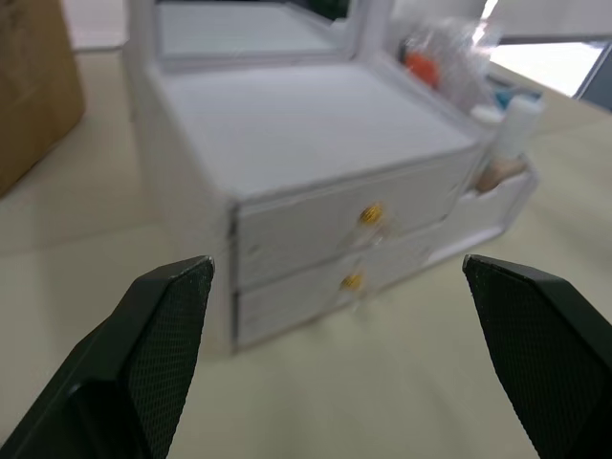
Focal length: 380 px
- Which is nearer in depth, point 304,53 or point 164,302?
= point 164,302
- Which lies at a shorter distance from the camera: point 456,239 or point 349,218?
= point 349,218
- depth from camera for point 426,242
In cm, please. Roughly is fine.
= 25
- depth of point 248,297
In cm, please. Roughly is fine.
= 19
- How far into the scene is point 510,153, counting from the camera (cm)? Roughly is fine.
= 29
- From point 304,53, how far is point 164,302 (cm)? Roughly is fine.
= 23
